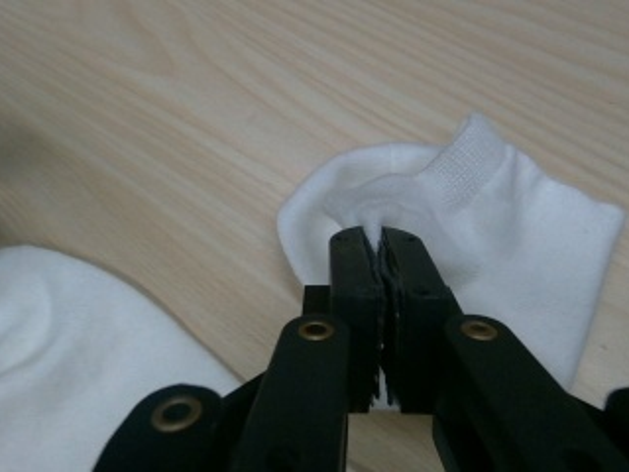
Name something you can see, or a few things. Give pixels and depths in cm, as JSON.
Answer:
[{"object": "small sock", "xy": [508, 227], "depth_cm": 12.7}]

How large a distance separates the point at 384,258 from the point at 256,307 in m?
0.058

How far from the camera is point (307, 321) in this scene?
7.3 centimetres

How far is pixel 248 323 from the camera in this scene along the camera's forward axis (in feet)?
0.441

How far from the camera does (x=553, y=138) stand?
0.157 m

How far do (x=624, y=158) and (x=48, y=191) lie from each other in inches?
8.32

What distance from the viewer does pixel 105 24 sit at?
0.630 ft

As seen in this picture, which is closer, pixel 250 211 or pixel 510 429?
pixel 510 429

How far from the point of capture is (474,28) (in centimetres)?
18.2

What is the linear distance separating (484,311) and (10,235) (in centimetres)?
15.7

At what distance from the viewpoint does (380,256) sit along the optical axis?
94 millimetres

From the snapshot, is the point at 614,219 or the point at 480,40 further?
the point at 480,40

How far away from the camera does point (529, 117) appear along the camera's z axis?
0.162 metres

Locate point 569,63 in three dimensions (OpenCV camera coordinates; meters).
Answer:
(0.106, -0.072, 0.172)

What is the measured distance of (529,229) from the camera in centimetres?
12.8

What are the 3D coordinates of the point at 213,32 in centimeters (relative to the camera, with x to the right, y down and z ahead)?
(-4.4, -8.8, 18.7)

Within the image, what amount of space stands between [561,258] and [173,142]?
13.9 cm

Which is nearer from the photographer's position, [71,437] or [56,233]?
[71,437]
